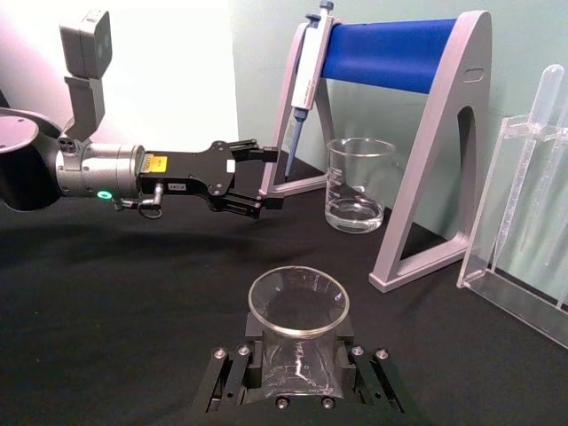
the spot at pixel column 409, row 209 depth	34.7 centimeters
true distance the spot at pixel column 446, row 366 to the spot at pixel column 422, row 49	29.3 centimeters
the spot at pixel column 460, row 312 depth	34.9 centimeters
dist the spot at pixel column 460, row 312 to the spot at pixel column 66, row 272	44.3 centimeters
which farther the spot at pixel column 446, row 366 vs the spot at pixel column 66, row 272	the spot at pixel column 66, row 272
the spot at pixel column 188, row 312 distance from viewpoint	35.1 centimeters
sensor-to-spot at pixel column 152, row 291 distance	38.1 centimeters
